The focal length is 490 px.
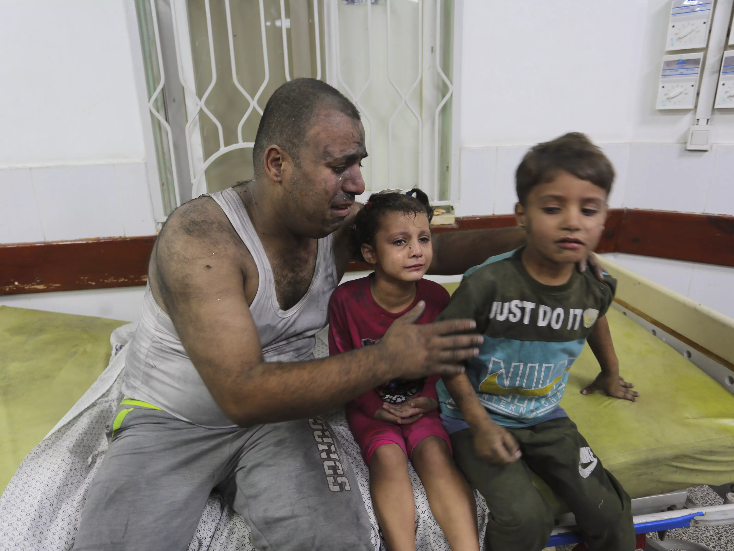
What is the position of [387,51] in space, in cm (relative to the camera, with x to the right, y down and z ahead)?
(8, -92, 200)

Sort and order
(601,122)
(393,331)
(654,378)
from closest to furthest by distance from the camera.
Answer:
1. (393,331)
2. (654,378)
3. (601,122)

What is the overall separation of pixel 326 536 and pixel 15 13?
2060 millimetres

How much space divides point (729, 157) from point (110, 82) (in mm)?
2553

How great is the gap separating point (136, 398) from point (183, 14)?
4.80 ft

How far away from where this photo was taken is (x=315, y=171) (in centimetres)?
112

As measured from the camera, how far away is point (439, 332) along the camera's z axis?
40.5 inches

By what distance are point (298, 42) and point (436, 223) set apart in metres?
0.96

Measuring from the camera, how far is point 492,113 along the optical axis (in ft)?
7.06

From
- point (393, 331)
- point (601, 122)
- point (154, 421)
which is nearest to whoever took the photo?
point (393, 331)

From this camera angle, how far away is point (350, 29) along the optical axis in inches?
78.5

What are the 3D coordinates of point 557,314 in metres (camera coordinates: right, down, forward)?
(0.44, 0.09, 1.14)

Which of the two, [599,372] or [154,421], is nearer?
[154,421]

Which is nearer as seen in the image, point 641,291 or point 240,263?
point 240,263

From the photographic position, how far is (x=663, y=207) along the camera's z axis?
2.30 m

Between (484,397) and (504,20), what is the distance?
1.61 metres

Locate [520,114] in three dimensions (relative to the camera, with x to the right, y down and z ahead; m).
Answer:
(0.68, -0.71, 2.17)

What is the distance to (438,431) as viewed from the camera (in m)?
1.26

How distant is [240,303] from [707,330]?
1.45m

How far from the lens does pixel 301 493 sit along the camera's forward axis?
1.08 metres

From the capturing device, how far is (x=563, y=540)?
1227 millimetres

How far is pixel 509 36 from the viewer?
2075 mm

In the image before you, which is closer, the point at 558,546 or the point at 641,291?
the point at 558,546
